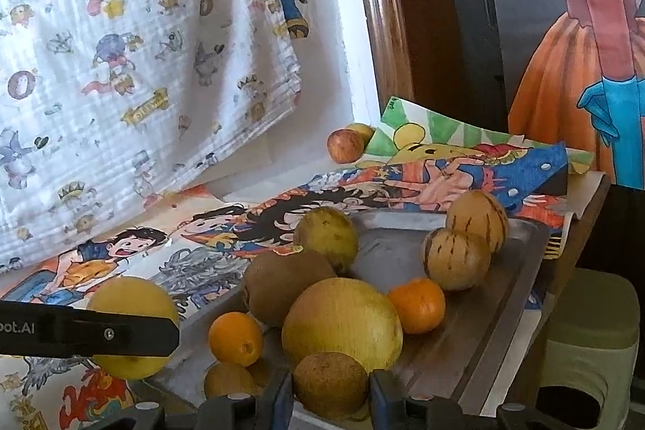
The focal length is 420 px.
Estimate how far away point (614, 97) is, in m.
0.613
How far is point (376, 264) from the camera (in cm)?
34.7
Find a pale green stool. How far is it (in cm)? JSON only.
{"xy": [589, 346], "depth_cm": 60.2}
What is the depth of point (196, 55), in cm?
51.6
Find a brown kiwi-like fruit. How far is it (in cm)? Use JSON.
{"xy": [283, 285], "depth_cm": 25.7}
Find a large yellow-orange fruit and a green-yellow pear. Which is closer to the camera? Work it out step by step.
Large yellow-orange fruit: pixel (342, 324), depth: about 19.9 cm
Green-yellow pear: pixel (328, 235), depth: about 31.3 cm
Comparison: 19.9 < 31.3
Closer to the camera: large yellow-orange fruit
